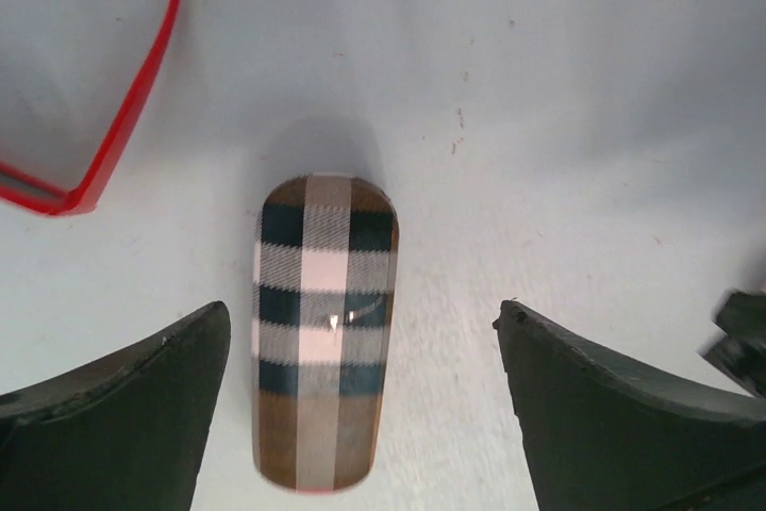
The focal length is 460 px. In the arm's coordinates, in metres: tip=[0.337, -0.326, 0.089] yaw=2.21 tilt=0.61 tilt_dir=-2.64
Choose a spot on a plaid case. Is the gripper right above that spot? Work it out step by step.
Plaid case: at (327, 224)
Going straight down, the gripper lands at: (355, 275)
Gap right in the picture ≈ -0.011 m
Gap up in the picture ≈ 0.022 m
Picture right, in the arm's axes = (cos(yaw), sin(yaw)) = (cos(2.21), sin(2.21)) = (-0.597, 0.803)
Picture up, in the arm's axes = (-sin(yaw), cos(yaw)) = (-0.803, -0.597)
Move = gap right × picture right + gap up × picture up = -0.011 × (-0.597, 0.803) + 0.022 × (-0.803, -0.597) = (-0.011, -0.022) m
Target = tip + move = (0.337, -0.326) + (-0.011, -0.022) = (0.326, -0.348) m
Distance to move = √((-0.011)² + (-0.022)²) = 0.025 m
Lined up (within 0.02 m)? 0.025 ≥ 0.02, so no
